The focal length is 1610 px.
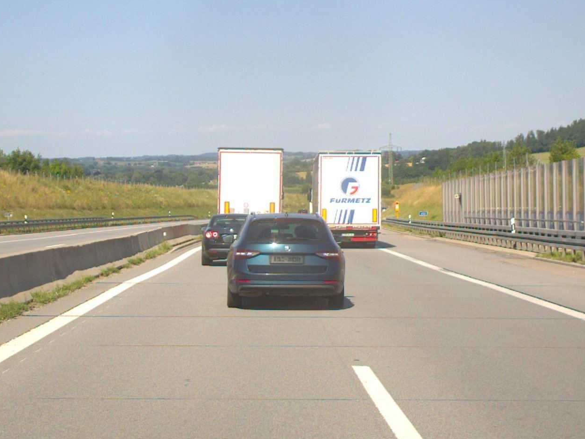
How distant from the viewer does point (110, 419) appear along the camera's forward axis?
1157 cm

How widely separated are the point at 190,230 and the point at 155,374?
5334 cm

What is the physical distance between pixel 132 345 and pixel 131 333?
5.16 ft

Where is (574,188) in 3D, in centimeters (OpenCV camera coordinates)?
(1034, -113, 5919)

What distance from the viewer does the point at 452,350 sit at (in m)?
17.5

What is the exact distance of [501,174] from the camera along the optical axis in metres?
79.1

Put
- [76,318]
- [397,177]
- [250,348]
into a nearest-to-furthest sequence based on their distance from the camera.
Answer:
[250,348]
[76,318]
[397,177]

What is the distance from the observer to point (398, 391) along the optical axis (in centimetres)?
1352

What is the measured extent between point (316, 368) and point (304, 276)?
7.14m

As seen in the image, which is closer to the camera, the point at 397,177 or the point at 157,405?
the point at 157,405

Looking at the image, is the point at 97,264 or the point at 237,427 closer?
the point at 237,427

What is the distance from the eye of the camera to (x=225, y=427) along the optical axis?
1125 cm

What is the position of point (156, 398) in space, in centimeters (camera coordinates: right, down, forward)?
(-108, 141, 1271)

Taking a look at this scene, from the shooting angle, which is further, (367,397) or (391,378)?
(391,378)

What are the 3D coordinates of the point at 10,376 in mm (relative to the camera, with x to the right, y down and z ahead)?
(-2530, 1396, 14349)

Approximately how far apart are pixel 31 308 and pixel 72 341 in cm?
458

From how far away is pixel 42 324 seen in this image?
67.3ft

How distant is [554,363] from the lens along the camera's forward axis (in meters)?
16.1

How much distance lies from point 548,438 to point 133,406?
3.29 m

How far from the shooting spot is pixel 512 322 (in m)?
21.7

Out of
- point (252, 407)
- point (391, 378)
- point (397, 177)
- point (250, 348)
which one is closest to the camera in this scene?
point (252, 407)

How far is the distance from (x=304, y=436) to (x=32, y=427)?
1.93m

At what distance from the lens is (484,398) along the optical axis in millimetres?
12935
